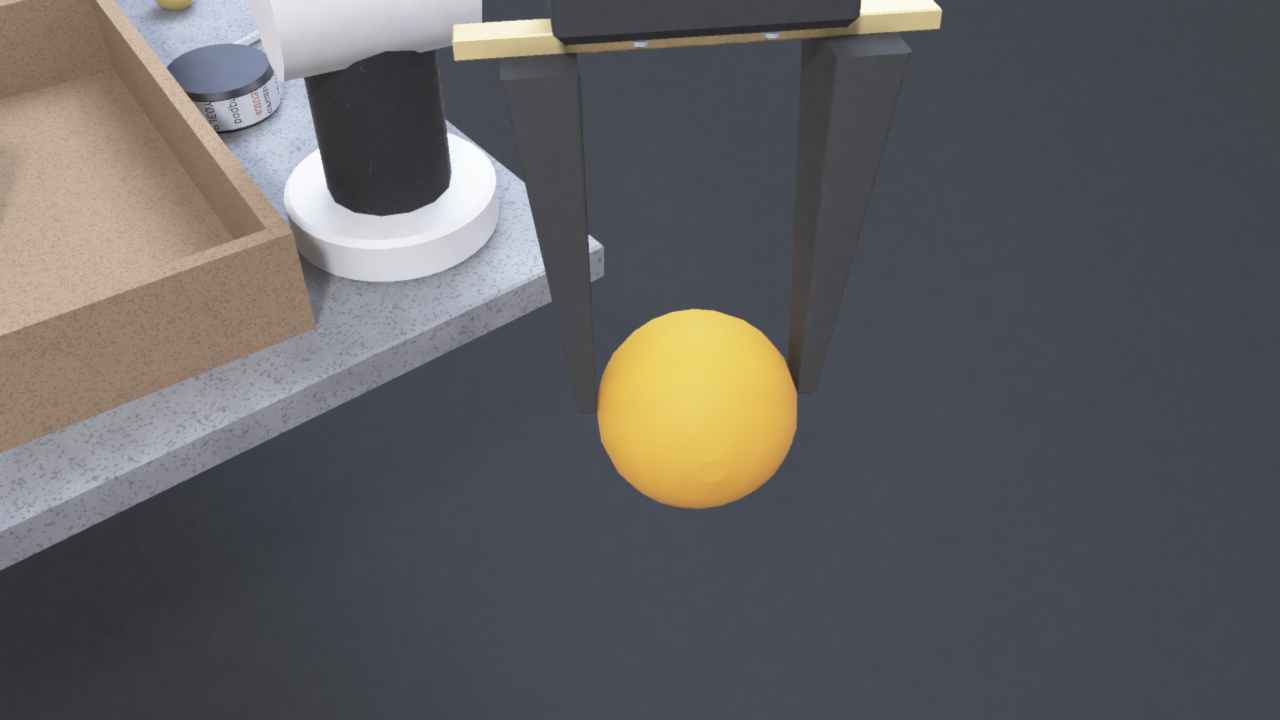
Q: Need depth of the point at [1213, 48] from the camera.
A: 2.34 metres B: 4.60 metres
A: A
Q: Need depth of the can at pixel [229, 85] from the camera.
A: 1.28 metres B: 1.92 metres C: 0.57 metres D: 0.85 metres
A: D
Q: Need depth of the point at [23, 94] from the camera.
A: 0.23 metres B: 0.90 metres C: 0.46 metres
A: B
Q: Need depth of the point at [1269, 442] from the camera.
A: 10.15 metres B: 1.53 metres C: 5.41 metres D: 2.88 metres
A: B
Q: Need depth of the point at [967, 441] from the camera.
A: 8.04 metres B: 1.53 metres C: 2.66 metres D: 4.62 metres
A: B
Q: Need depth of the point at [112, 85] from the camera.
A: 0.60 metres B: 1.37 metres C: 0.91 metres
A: C
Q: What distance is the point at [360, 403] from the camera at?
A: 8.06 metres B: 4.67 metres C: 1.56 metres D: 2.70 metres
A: C
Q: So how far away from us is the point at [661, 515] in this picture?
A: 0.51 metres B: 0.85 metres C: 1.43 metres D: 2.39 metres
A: C
